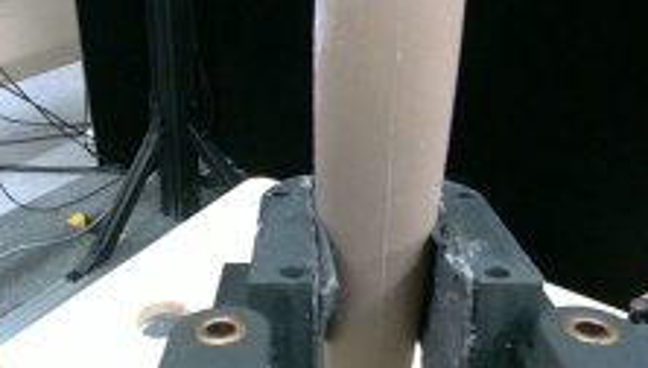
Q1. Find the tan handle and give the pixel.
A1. <383, 170>

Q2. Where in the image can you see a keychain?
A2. can't see any keychain

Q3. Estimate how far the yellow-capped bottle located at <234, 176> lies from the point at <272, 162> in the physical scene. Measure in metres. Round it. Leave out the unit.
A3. not in the image

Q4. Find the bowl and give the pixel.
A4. not found

